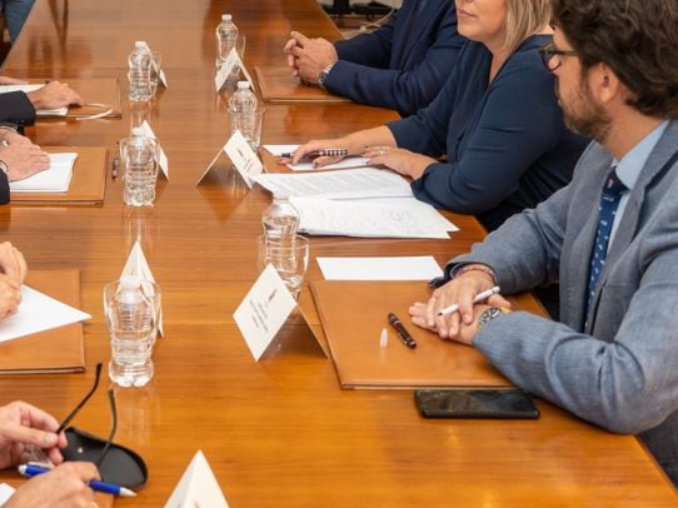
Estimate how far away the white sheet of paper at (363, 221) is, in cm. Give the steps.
Endpoints: (299, 226), (456, 227)
Real size ≈ 31.6 cm
Size in pixels = sqrt((456 - 299)^2 + (227 - 226)^2) = 157 px
Focal length ≈ 1350 px
Distance = focal length * real size / size in pixels = 1350 * 31.6 / 157 = 271.7 cm
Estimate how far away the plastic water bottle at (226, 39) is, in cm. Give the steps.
Endpoints: (222, 14), (222, 66)
Real size ≈ 16.5 cm
Size in pixels = 66 - 14 = 52 px
Distance = focal length * real size / size in pixels = 1350 * 16.5 / 52 = 428.4 cm
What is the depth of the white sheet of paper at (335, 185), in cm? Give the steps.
Endpoints: (258, 186), (408, 181)
Real size ≈ 32.6 cm
Size in pixels = sqrt((408 - 258)^2 + (186 - 181)^2) = 150 px
Distance = focal length * real size / size in pixels = 1350 * 32.6 / 150 = 293.4 cm
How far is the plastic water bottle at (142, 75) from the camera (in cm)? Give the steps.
Endpoints: (139, 41), (144, 101)
Real size ≈ 16.7 cm
Size in pixels = sqrt((144 - 139)^2 + (101 - 41)^2) = 60 px
Distance = focal length * real size / size in pixels = 1350 * 16.7 / 60 = 375.8 cm
